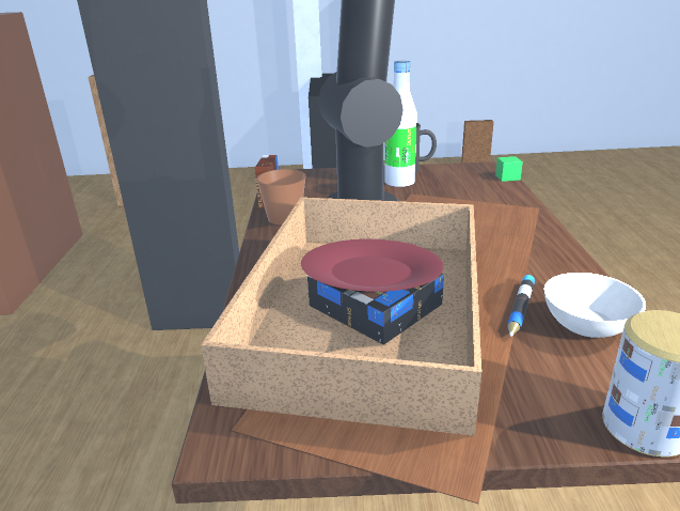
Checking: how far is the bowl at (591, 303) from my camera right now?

0.69 metres

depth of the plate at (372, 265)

0.69 metres

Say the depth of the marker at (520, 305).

0.68 metres

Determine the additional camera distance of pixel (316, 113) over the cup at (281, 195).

1.84 metres

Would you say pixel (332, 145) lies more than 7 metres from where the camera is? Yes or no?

no

